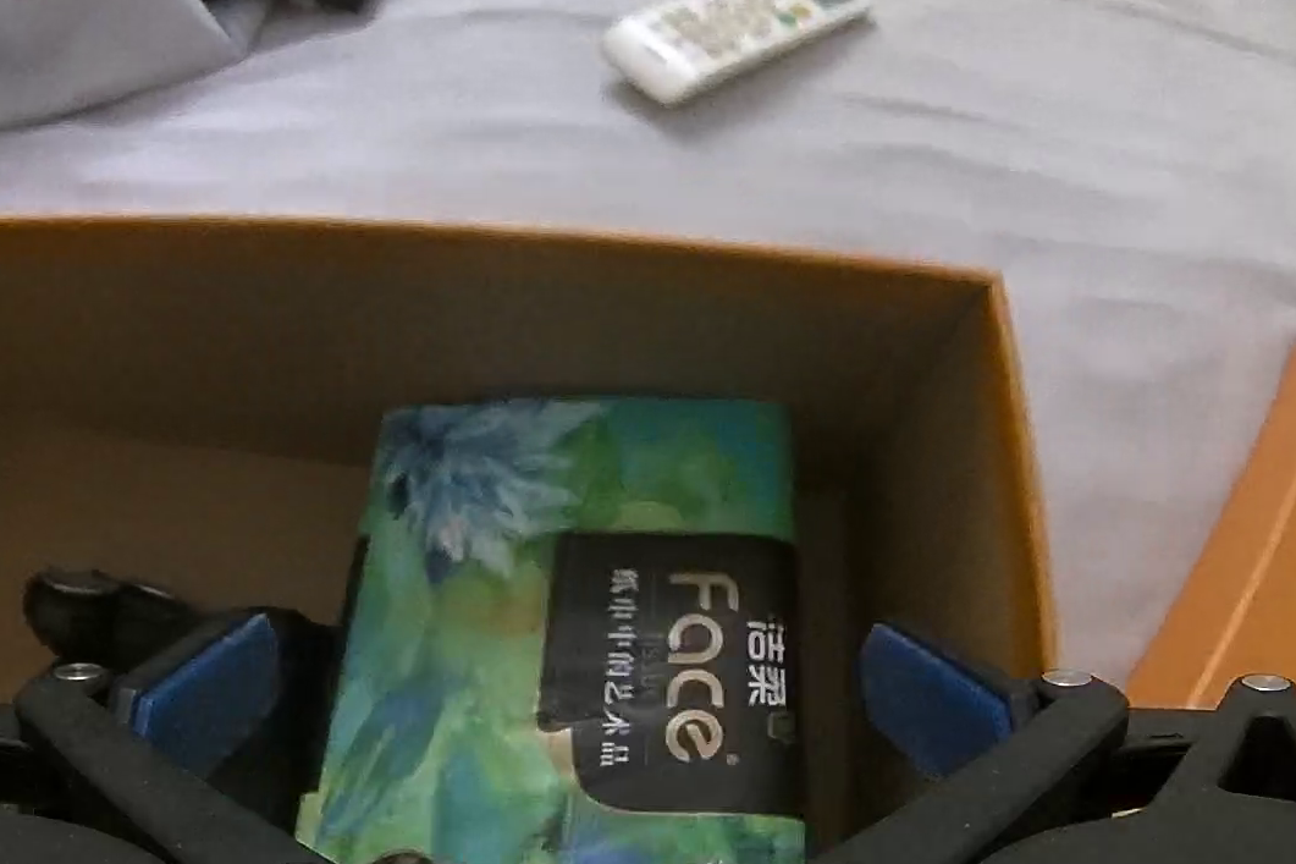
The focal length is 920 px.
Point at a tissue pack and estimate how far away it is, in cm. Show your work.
Location: (569, 561)
Edges: (346, 630), (797, 648)
Span in the image = √((797 − 346)² + (648 − 630)²) = 451 px
Physical span ≈ 8.8 cm
Depth = focal length × physical span / span in the image = 920 × 8.8 / 451 = 18.0 cm
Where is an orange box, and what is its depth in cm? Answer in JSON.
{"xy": [386, 256], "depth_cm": 16.4}
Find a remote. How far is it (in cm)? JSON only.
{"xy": [734, 29], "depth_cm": 33.6}
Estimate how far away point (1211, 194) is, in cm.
32.1
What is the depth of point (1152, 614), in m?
0.232
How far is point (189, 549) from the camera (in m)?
0.241
